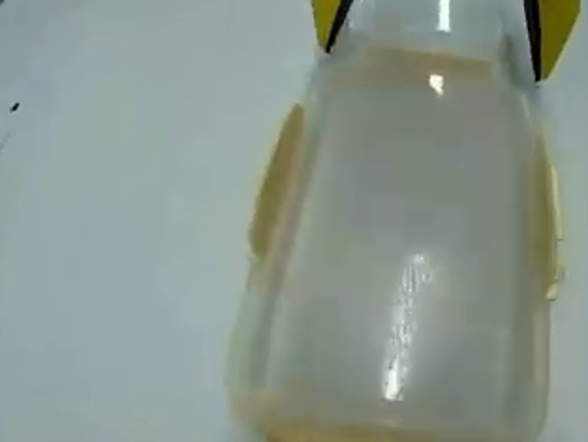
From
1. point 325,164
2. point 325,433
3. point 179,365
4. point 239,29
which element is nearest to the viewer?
point 325,433

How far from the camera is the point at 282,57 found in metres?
0.22

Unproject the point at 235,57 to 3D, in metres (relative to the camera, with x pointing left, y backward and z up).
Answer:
(0.040, -0.228, 0.099)

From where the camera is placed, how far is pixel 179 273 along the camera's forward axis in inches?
6.35

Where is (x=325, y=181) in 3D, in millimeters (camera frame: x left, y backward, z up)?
(-13, -167, 17)

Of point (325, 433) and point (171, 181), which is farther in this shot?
point (171, 181)

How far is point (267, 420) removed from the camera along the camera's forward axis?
0.409 feet

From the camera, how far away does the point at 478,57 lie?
19.5cm

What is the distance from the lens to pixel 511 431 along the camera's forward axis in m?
0.10

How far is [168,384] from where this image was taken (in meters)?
0.14

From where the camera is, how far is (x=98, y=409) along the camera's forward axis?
0.460ft

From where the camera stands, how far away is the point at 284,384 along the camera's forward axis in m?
0.13

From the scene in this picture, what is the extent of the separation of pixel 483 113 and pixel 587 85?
0.08 metres

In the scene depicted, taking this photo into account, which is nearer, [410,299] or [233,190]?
[410,299]

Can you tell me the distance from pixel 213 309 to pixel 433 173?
10.5cm

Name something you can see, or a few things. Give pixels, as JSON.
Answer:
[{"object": "white table", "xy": [47, 307]}, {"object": "clear plastic container", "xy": [402, 269]}]

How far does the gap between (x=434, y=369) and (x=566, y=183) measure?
10.4cm

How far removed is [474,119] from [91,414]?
21.8 centimetres
